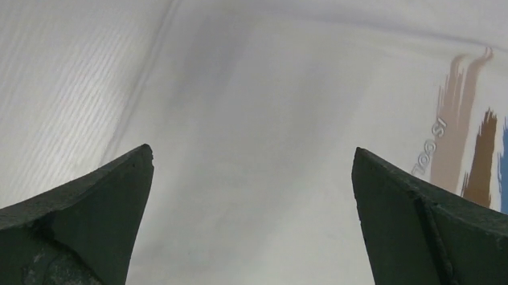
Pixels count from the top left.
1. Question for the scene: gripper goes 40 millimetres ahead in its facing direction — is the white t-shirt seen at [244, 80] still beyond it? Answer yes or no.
Yes.
